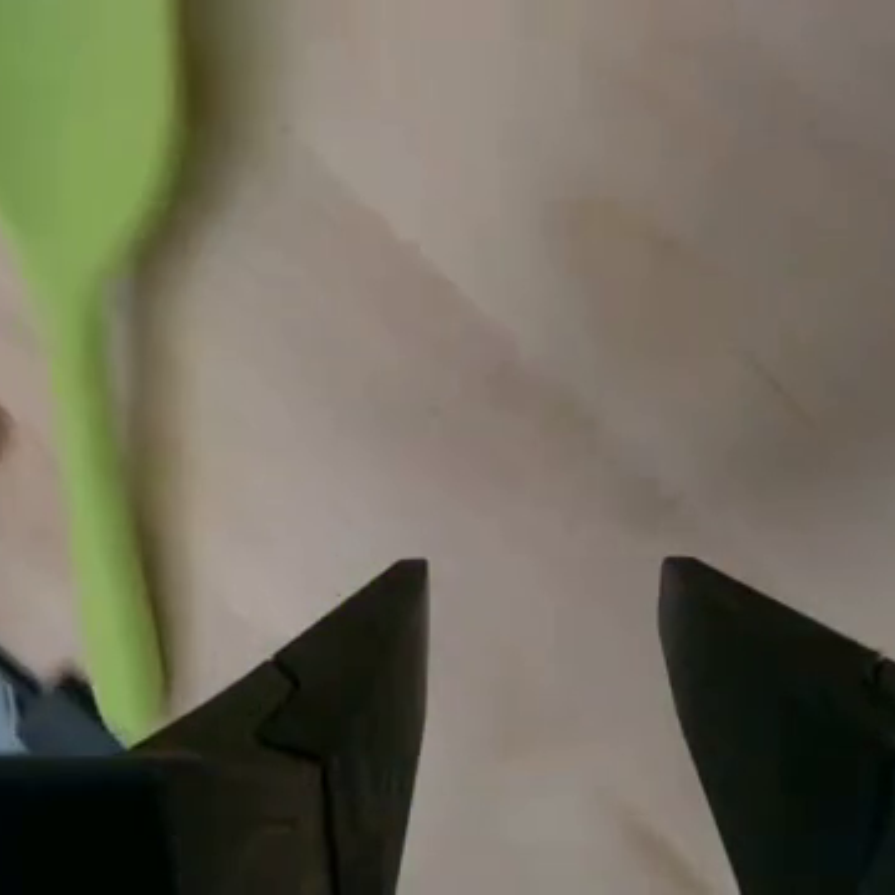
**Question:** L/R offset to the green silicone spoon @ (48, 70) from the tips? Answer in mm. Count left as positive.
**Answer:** 69

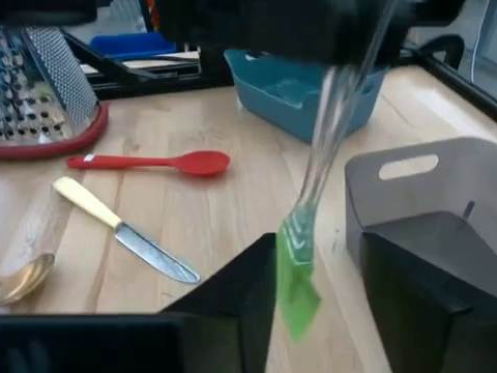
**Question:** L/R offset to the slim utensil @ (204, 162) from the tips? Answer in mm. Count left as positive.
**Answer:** 104

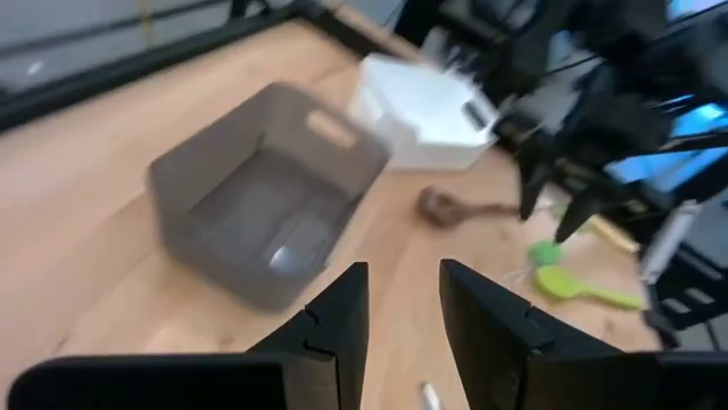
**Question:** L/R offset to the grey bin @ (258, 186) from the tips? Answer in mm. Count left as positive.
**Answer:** 122

